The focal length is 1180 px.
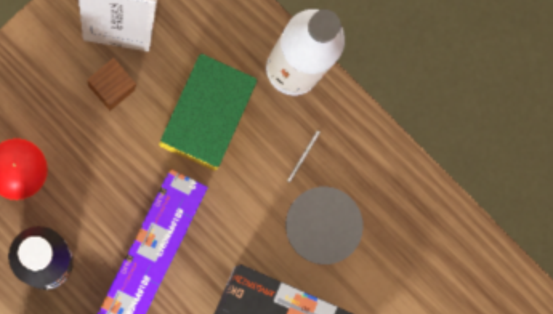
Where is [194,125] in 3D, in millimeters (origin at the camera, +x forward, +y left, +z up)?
(1272, 88, 34)

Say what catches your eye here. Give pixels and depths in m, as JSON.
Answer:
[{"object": "bottle", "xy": [305, 52], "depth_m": 1.174}]

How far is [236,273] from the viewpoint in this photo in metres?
1.23

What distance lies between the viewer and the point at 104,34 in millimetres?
1263

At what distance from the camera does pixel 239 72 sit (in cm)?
128.7

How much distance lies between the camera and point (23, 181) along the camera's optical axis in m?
1.22

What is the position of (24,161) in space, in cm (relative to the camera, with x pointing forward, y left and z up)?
(122.0, 26.2, -0.4)

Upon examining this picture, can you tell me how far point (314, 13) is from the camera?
1.14 meters

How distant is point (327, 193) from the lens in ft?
4.31

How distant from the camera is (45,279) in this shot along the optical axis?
112.6 centimetres

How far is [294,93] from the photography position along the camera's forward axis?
4.333ft
